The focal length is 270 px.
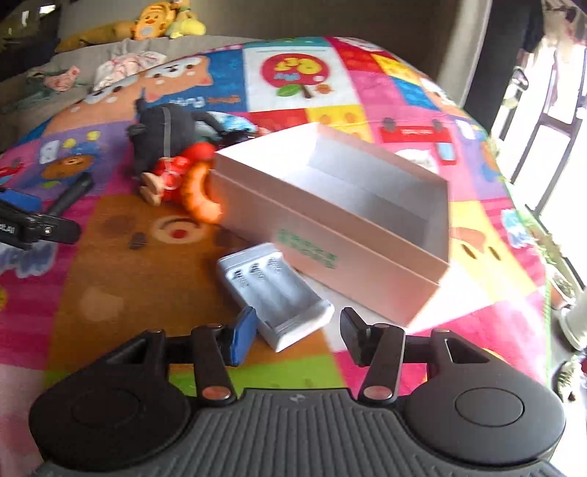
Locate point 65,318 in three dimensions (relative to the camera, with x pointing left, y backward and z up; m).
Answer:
(0.163, -0.137, -0.049)

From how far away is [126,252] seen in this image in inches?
7.83

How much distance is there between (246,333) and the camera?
11.2 cm

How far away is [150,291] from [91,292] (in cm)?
5.0

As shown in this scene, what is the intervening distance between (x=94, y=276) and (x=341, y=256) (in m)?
0.19

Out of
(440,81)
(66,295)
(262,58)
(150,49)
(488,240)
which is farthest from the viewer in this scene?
(150,49)

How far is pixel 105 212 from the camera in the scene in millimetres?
228

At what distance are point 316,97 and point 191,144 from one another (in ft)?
0.89

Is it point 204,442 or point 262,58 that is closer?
point 204,442

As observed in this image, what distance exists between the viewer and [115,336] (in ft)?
0.47

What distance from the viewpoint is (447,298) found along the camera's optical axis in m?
0.24

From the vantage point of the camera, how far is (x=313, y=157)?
0.37 metres

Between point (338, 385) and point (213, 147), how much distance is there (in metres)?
0.26

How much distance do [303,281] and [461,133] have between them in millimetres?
492

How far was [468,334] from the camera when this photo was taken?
0.20m

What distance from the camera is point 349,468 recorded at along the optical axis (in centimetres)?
3.5

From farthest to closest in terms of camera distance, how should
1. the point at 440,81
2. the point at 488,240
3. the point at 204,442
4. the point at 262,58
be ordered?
the point at 440,81, the point at 262,58, the point at 488,240, the point at 204,442

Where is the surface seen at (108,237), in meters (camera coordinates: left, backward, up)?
(0.170, -0.206, 0.010)

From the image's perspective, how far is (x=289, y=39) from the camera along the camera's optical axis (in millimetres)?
502

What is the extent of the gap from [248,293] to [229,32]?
1.43m

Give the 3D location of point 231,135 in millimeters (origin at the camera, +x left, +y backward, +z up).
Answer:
(73, -285, 128)

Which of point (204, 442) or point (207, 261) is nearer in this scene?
point (204, 442)

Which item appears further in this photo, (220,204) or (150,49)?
(150,49)
